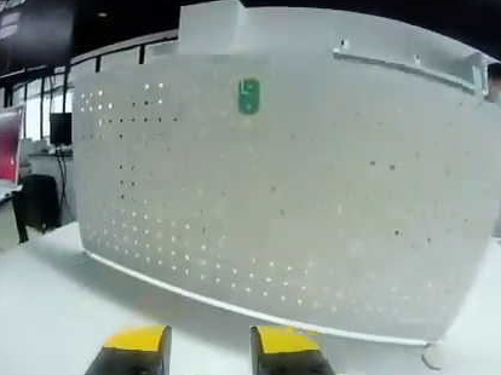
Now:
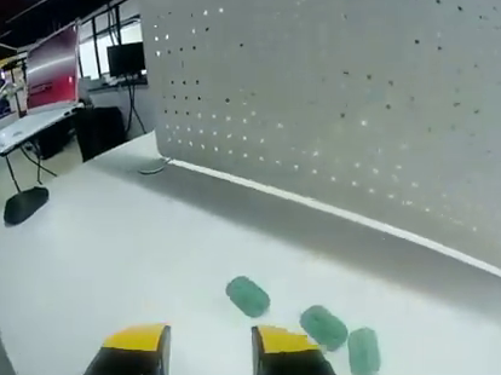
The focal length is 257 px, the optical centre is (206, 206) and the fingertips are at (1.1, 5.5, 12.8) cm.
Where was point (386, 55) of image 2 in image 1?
[273, 181]
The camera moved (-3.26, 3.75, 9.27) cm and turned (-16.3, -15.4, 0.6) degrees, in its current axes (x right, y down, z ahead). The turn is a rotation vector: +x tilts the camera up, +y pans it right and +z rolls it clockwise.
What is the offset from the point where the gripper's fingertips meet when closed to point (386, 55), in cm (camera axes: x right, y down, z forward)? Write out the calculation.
Match in image 1: (273, 181)
Lens distortion: too large to triangulate
Depth ~ 17.3 cm
Right of the camera ~ 17.8 cm
Down from the camera ~ -15.0 cm
Offset = (right, down, depth) - fingertips = (17.8, -15.0, 17.3) - (1.1, 5.5, 12.8) = (16.7, -20.5, 4.5) cm
Between the fingers? no
